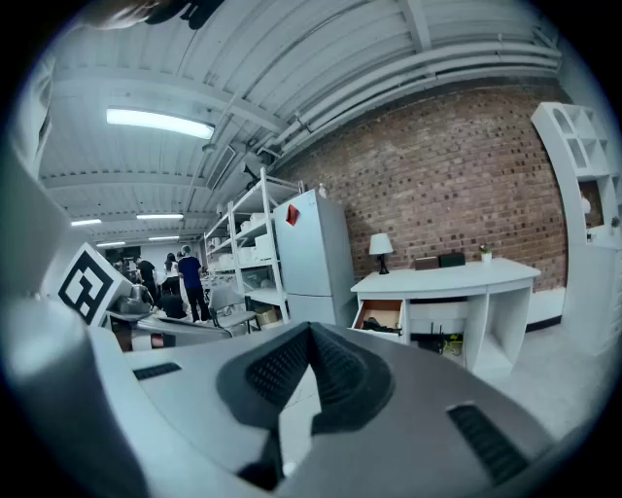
[INFO] depth reading for the drawer at (x=379, y=315): 1.0 m
[INFO] depth at pixel (x=234, y=169): 2.1 m
[INFO] nearest pick (pixel (x=407, y=246), pixel (x=311, y=134)): pixel (x=407, y=246)
[INFO] nearest pick (pixel (x=398, y=208), pixel (x=268, y=306)): pixel (x=398, y=208)
